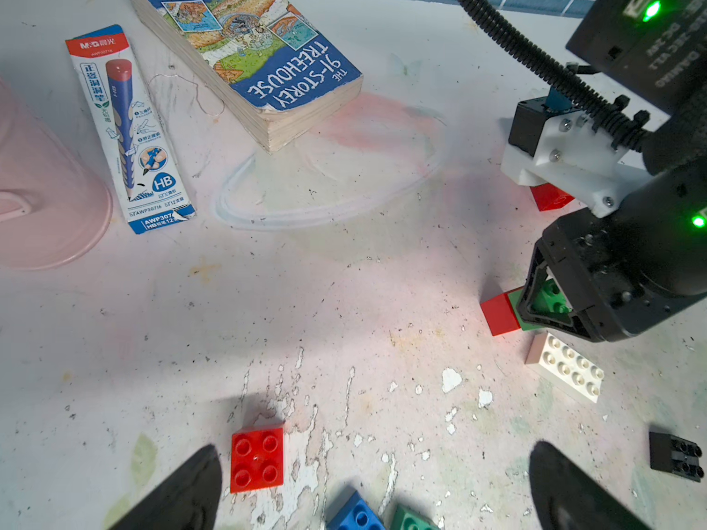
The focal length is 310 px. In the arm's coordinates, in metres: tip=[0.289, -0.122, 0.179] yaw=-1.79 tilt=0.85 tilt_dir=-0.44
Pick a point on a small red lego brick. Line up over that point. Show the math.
Small red lego brick: at (545, 197)
Spot straight below the gripper: (322, 414)
Offset right in the picture ≈ 0.235 m
Offset up in the picture ≈ 0.206 m
Picture right, in the arm's axes = (cos(yaw), sin(yaw)) = (cos(-1.79), sin(-1.79)) = (-0.217, -0.976)
Picture up, in the arm's axes = (-sin(yaw), cos(yaw)) = (0.976, -0.217)
Move = offset right * picture right + offset up * picture up = 0.235 * (-0.217, -0.976) + 0.206 * (0.976, -0.217) = (0.150, -0.274) m
Target = tip + move = (0.289, -0.122) + (0.150, -0.274) = (0.439, -0.396) m
Length of the move = sqrt(0.150^2 + (-0.274)^2) = 0.312 m
Lined up before the move (within 0.02 m)? 0.312 >= 0.02, so no
